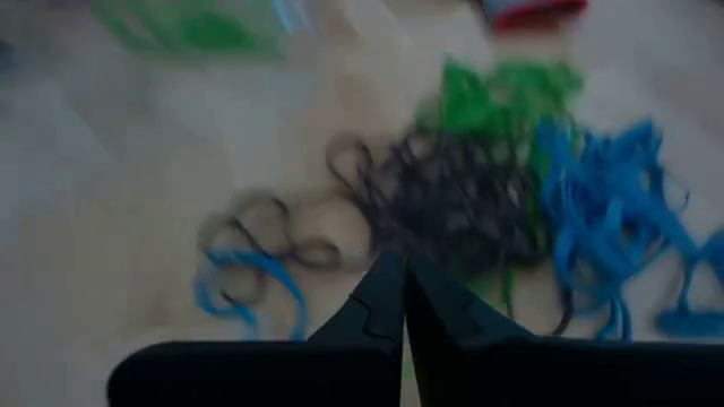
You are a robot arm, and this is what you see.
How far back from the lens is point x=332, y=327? That's 6.3 cm.
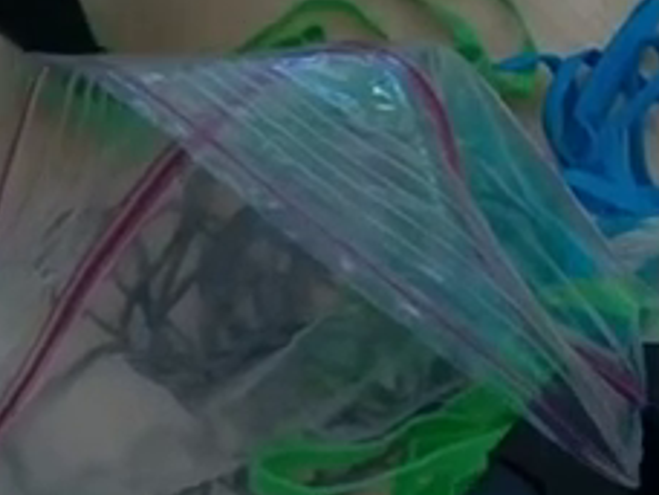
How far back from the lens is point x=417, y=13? That's 31.8 cm.
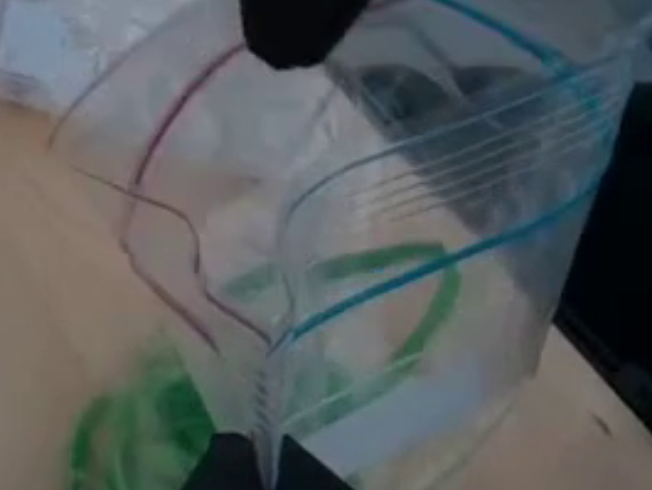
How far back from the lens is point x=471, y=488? That's 25.0 cm.
